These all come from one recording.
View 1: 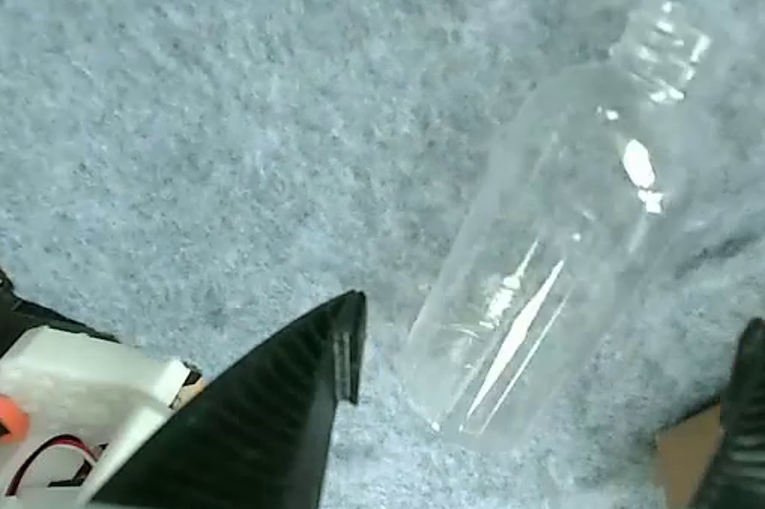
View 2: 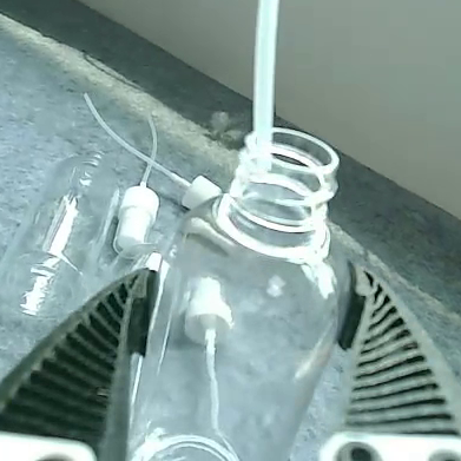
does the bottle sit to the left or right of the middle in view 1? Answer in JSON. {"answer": "right"}
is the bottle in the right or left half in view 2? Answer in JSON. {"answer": "left"}
